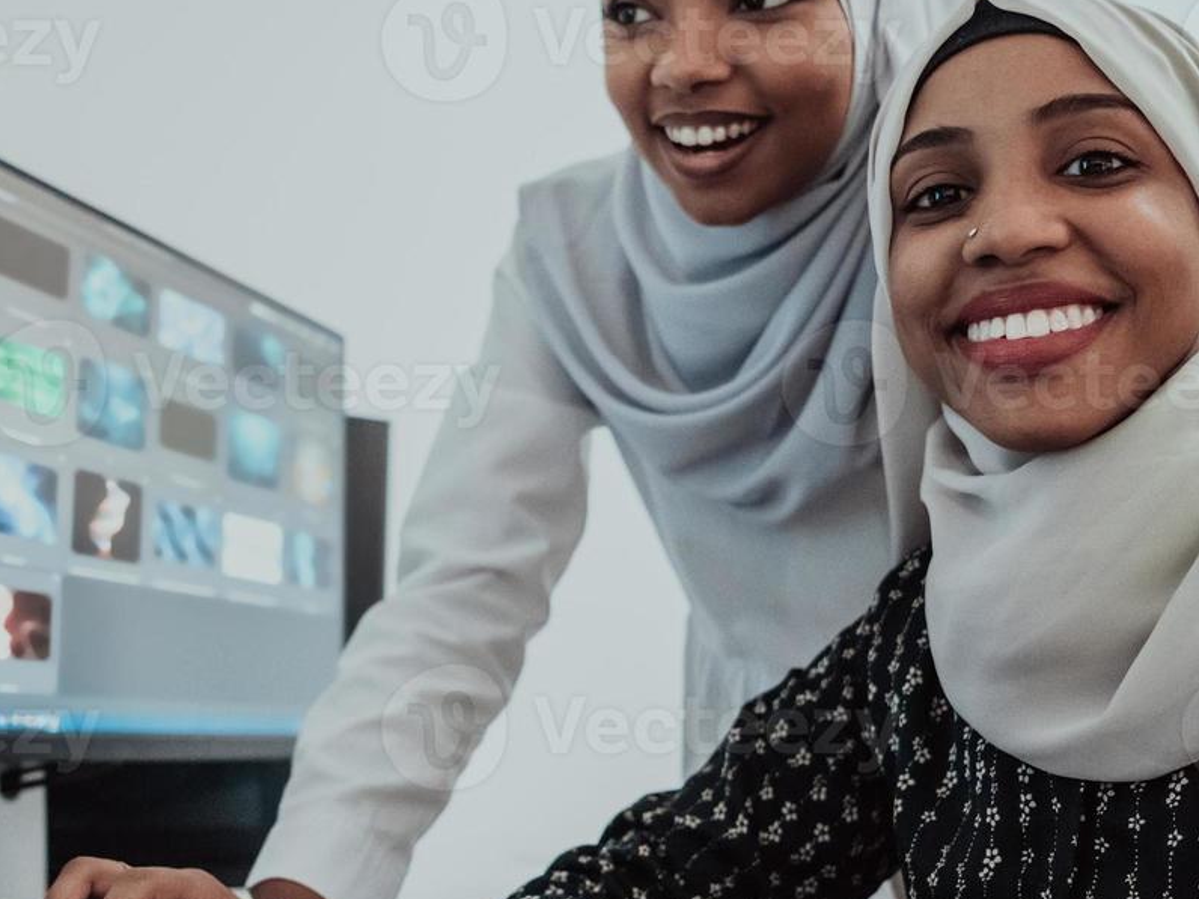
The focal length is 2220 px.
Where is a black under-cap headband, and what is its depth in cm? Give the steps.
Location: (987, 30)
Opposite edges: (919, 74), (1038, 17)
Span in pixels = √((1038 − 919)² + (74 − 17)²) = 132 px
Actual span ≈ 6.3 cm
Distance from the camera = focal length × actual span / span in pixels = 2220 × 6.3 / 132 = 106.0 cm
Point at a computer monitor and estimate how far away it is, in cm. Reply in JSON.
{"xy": [5, 479], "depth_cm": 131.4}
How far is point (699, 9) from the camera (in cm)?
126.2
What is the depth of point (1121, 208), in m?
1.000
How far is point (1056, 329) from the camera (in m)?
1.002
